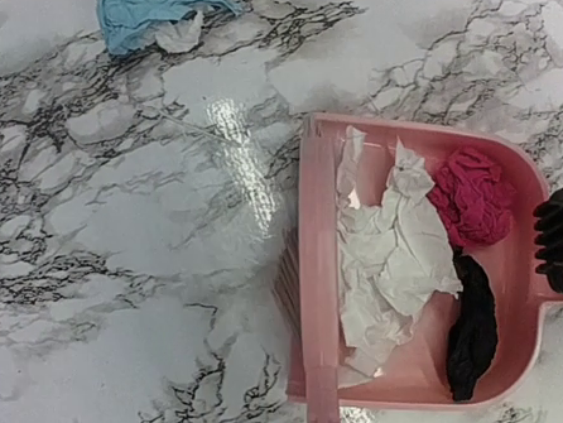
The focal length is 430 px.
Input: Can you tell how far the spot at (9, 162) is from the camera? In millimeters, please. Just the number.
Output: 209
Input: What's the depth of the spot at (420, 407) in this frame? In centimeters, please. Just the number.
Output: 18.4
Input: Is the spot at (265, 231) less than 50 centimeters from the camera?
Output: Yep
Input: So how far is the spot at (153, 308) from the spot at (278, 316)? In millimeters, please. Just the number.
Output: 64
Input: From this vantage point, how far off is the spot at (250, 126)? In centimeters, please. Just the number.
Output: 22.2
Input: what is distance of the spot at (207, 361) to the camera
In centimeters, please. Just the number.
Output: 20.3
